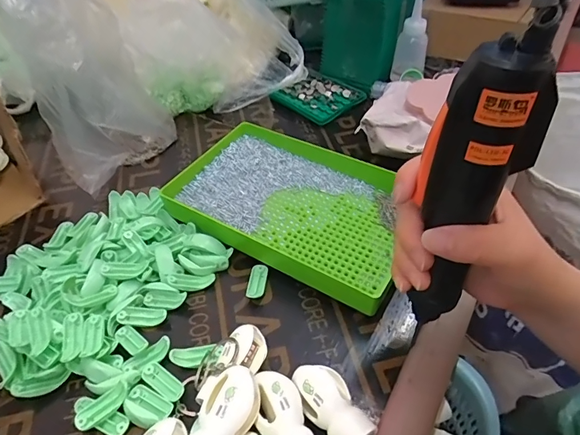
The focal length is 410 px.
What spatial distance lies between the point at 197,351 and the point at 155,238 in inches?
5.27

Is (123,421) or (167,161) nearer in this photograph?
(123,421)

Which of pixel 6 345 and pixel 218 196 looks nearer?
pixel 6 345

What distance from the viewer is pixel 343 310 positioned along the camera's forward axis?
35.2cm

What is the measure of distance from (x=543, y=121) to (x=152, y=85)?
0.485 m

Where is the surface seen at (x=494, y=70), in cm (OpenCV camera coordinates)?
(8.5, -6.1, 16.8)

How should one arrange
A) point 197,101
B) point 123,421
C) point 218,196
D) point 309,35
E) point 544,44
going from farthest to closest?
point 309,35, point 197,101, point 218,196, point 123,421, point 544,44

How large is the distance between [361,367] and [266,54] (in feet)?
1.497

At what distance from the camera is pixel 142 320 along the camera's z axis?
35.0 cm

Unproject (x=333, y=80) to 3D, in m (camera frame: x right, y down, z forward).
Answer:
(0.065, -0.202, 0.601)

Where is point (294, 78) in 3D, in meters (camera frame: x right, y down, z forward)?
(0.007, -0.192, 0.561)

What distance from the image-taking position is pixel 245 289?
1.219ft

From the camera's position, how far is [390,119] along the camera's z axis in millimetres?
457

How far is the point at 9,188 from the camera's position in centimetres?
47.1

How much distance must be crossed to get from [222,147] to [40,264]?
0.720ft

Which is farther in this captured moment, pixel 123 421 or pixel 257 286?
pixel 257 286

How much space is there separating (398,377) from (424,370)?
0.020m

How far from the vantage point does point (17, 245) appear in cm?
42.0

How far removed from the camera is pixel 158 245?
15.29 inches

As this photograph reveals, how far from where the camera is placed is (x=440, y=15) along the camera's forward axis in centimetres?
61.7

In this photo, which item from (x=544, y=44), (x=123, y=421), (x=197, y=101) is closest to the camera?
(x=544, y=44)

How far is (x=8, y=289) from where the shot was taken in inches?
14.66

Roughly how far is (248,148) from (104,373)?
0.274m
